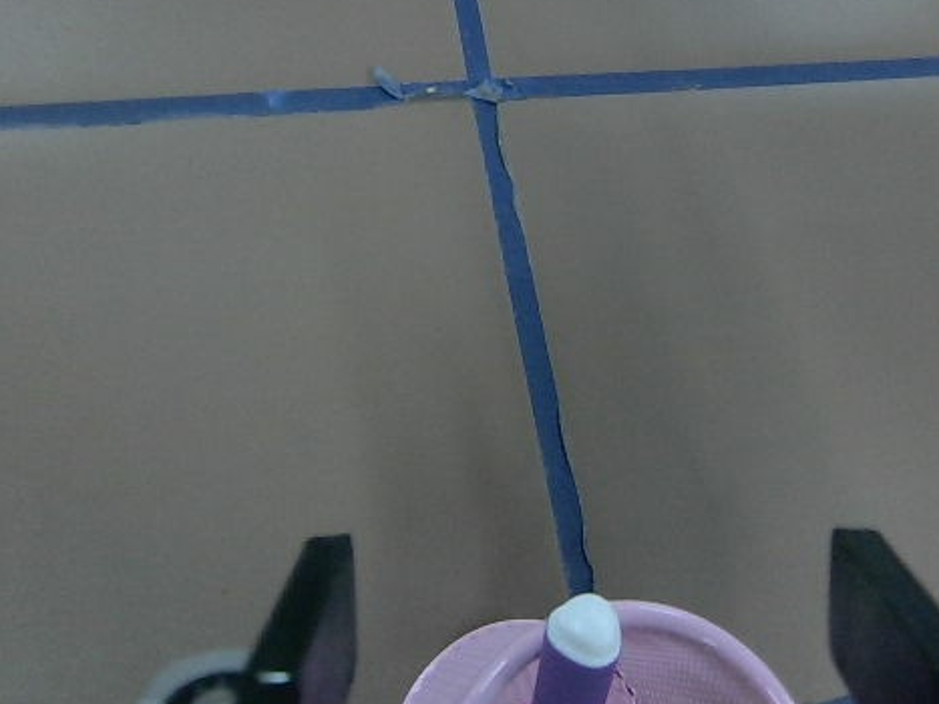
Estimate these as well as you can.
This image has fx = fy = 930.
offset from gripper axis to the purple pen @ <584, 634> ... Right: 0.1 cm; down: 2.8 cm.
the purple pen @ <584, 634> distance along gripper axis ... 2.6 cm.
